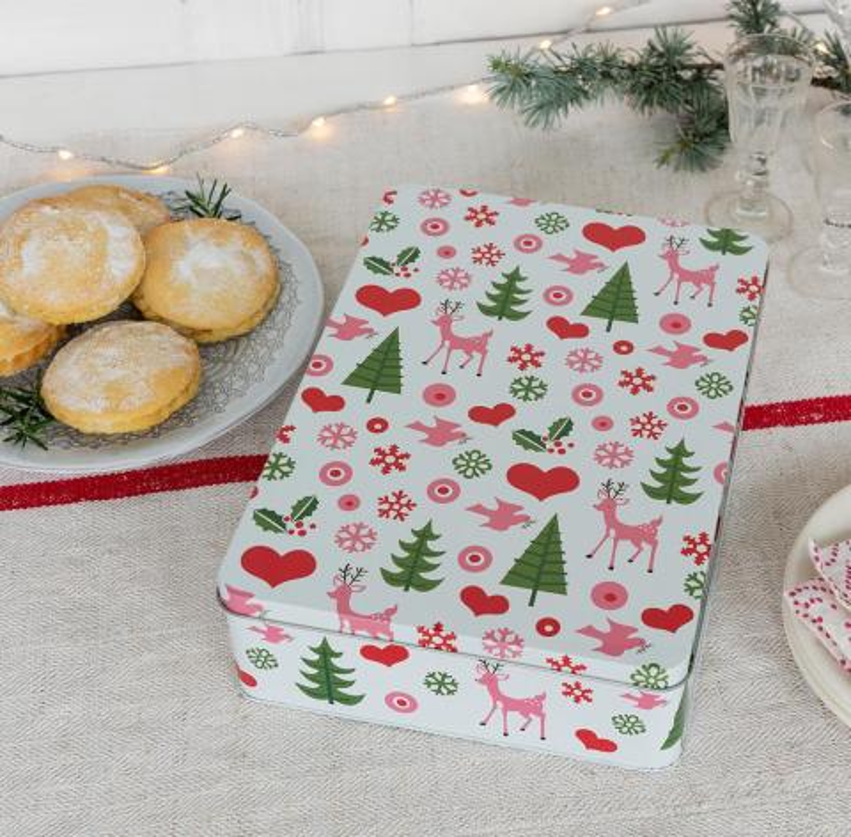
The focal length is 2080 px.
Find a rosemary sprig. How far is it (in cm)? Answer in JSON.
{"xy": [210, 201], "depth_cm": 112.2}
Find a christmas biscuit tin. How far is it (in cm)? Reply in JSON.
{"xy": [506, 479], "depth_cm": 91.6}
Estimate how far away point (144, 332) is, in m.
1.016
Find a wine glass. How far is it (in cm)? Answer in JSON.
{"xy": [759, 128], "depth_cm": 110.9}
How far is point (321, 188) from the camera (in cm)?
120.6
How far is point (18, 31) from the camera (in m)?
1.273
